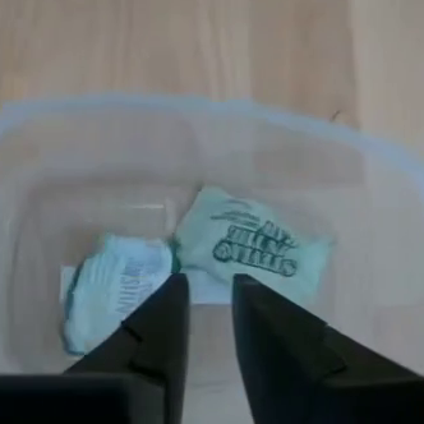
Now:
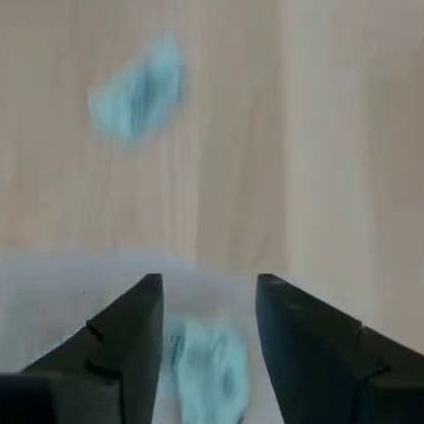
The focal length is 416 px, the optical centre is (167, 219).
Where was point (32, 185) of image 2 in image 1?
[28, 39]
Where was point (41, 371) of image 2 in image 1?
on the gripper
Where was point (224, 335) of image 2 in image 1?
[294, 226]
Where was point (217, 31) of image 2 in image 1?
out of view
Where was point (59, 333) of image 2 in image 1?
[88, 237]
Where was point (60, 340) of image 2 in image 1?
[91, 245]
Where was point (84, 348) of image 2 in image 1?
on the gripper
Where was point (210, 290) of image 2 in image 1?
[273, 172]
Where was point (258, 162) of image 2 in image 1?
[319, 11]
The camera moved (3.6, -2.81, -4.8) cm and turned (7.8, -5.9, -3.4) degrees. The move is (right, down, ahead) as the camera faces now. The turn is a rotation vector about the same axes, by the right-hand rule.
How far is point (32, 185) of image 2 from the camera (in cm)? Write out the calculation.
In image 1: (28, 39)
Lens distortion: small
With the camera's turn undone = (28, 39) rotated by (-7.8, 5.9, 3.4) degrees = (88, 101)
Disparity in y = 101 - 185 = -84 px
Pixels from centre = 101 - 219 = -118 px
Depth = (focal length * move down - pixels from centre * move ahead) / disparity = (416 * (-2.81) - (-118) * (-4.8)) / (-84) = (-1168.96 - 566.4) / (-84) = -1735.36 / (-84) = 20.7 cm
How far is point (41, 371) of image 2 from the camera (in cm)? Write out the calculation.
In image 1: it moves with the camera, so can't triangulate
Depth: about 5.8 cm
